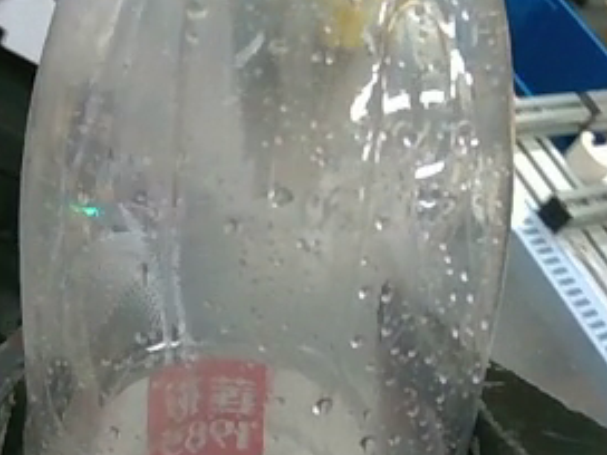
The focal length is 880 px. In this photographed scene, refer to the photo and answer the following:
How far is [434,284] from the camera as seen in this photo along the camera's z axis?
0.282ft

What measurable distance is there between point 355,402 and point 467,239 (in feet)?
0.064

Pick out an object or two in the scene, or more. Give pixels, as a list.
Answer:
- plain clear bottle (273, 213)

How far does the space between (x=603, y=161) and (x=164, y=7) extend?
33.87 inches

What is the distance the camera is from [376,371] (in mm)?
84

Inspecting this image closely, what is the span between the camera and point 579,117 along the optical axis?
89.4cm

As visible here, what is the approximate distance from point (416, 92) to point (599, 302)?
0.725 metres

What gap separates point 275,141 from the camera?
79 millimetres

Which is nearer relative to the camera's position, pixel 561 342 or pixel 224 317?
pixel 224 317

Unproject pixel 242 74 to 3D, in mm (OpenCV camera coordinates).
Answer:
(-6, -14, 78)

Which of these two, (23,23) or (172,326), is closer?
(172,326)

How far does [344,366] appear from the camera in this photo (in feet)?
0.271

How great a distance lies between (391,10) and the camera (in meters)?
0.081

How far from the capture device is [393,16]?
81 millimetres

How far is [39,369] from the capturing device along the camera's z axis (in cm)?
9.0

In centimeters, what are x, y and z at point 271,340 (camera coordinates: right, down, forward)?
(-0.3, 1.0, 8.1)

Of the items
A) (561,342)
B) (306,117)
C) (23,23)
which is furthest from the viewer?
(561,342)
